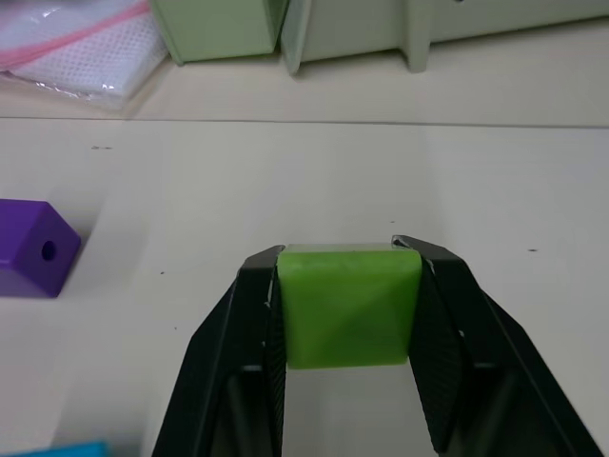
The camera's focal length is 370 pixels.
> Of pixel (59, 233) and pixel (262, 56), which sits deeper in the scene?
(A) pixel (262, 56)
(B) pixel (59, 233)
A
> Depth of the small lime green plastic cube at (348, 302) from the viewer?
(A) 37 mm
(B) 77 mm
B
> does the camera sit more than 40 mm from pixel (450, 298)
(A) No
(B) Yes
B
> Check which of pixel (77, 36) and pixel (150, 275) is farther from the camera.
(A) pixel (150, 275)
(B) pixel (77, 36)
B
